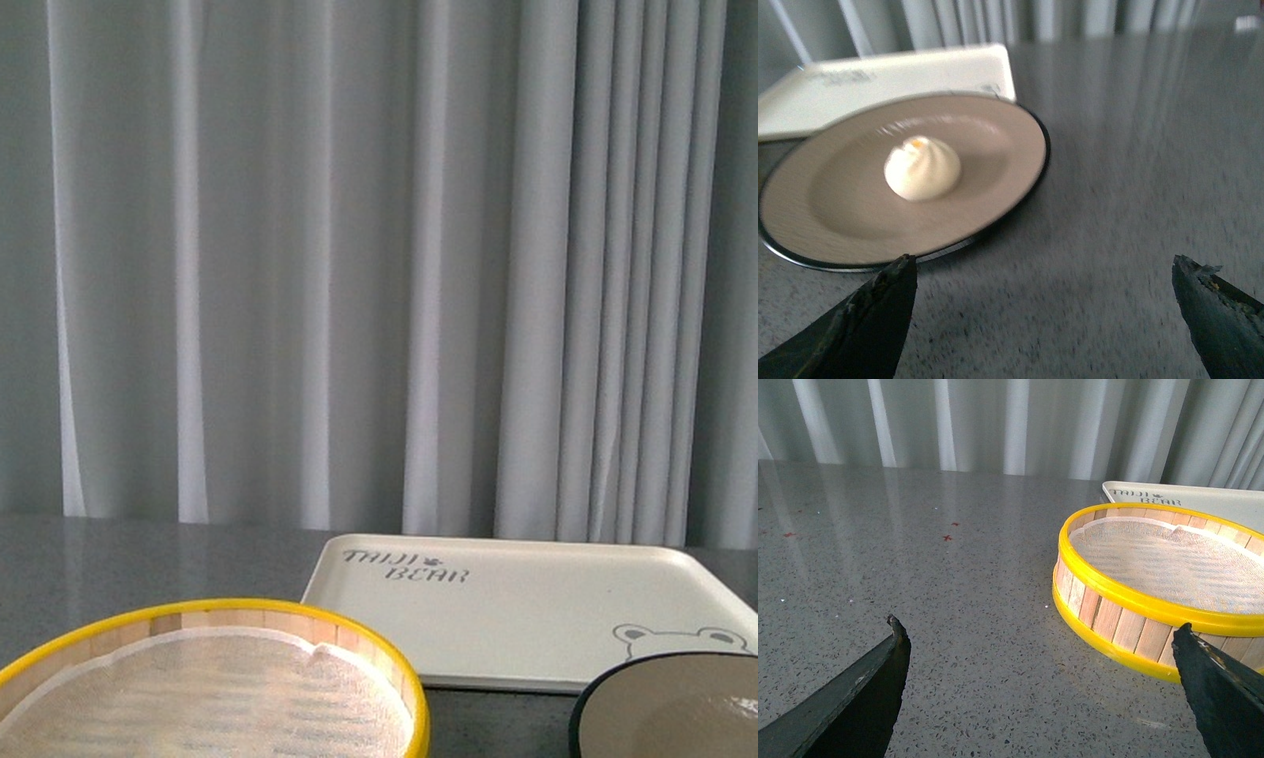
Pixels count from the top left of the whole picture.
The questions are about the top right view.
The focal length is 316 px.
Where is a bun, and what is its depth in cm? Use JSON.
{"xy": [923, 168], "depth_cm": 23.2}
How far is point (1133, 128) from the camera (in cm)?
35.2
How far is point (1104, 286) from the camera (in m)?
0.202
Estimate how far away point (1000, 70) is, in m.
0.510
